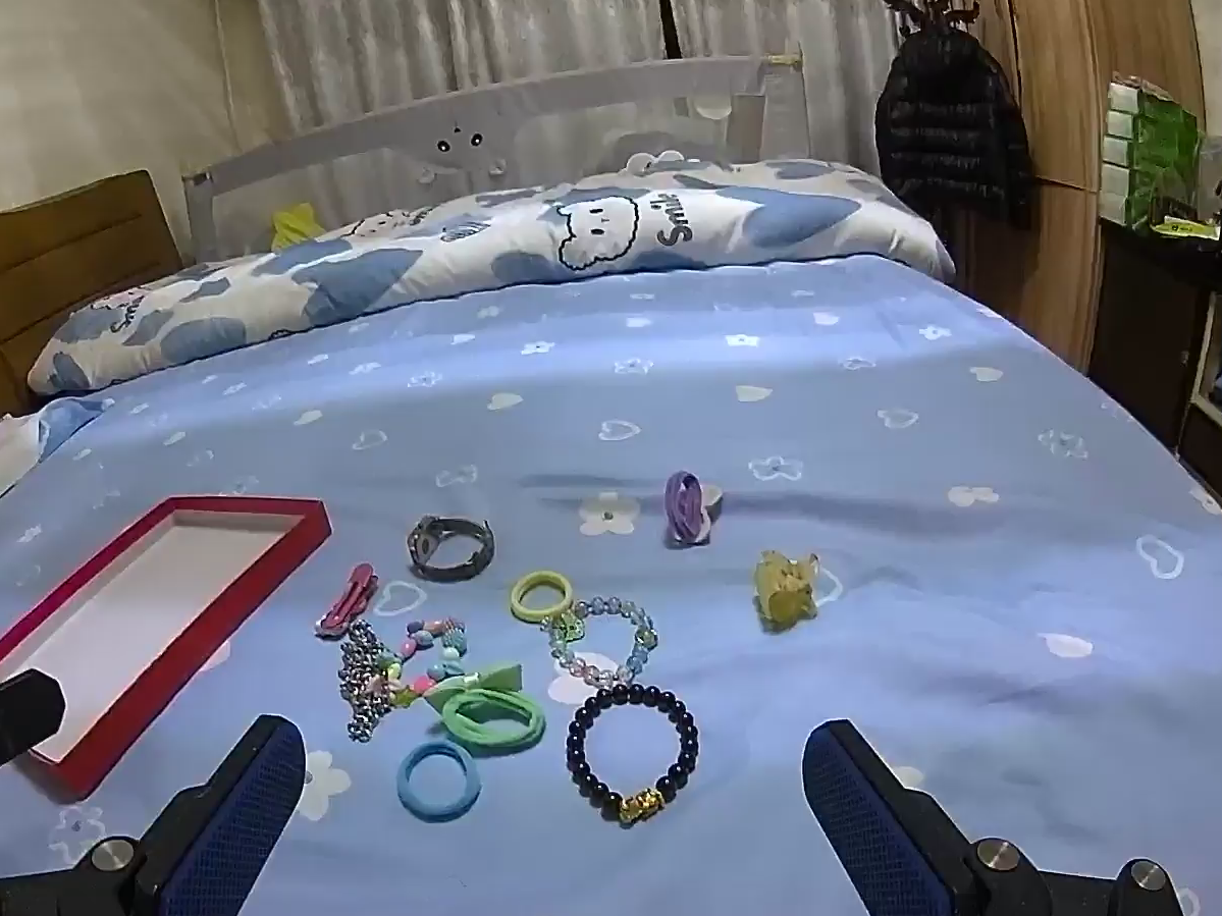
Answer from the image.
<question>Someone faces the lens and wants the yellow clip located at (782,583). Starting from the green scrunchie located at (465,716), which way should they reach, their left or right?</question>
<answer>Left.</answer>
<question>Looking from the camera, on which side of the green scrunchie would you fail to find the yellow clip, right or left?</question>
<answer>Left.</answer>
